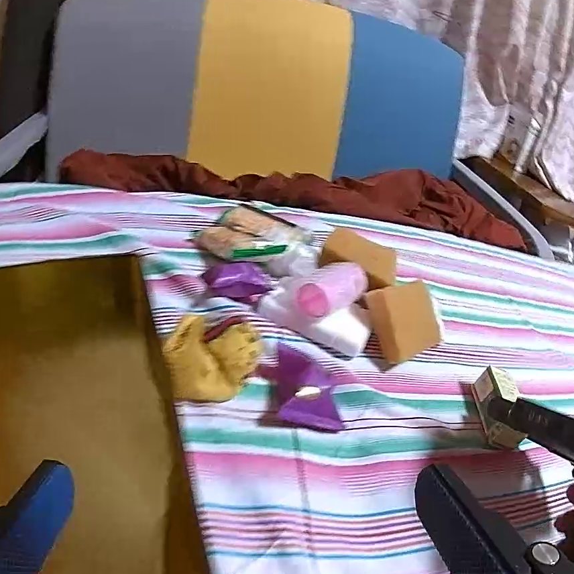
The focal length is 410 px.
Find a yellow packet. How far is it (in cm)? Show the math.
Position in the image: (210, 360)
Endpoints: (162, 355), (258, 364)
Size in the image = sqrt((258 - 162)**2 + (364 - 355)**2) = 96 px
Actual size ~ 6.6 cm
Depth = focal length * actual size / size in the image = 410 * 6.6 / 96 = 28.2 cm
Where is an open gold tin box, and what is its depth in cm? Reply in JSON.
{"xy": [45, 383], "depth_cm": 28.6}
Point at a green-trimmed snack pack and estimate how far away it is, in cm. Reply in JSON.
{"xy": [247, 236], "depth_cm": 39.7}
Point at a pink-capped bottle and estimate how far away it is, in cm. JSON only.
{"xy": [324, 290], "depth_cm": 32.3}
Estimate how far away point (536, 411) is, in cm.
21.4
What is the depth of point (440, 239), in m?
0.570
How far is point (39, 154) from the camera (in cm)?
90.4
